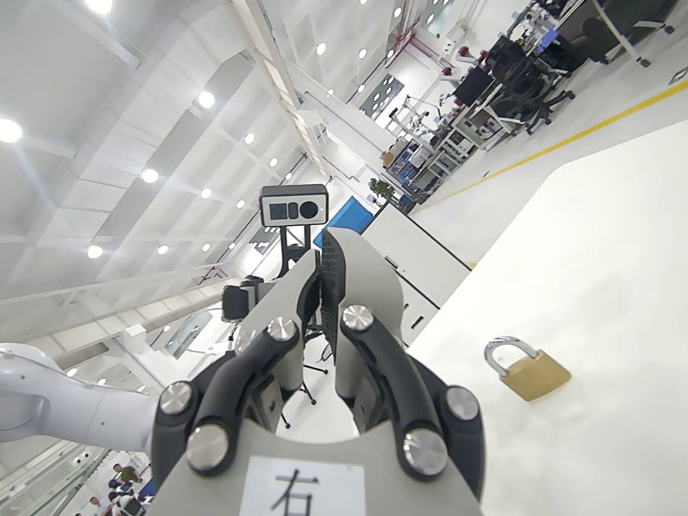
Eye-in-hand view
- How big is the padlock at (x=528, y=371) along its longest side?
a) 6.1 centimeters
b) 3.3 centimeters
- a) 6.1 centimeters
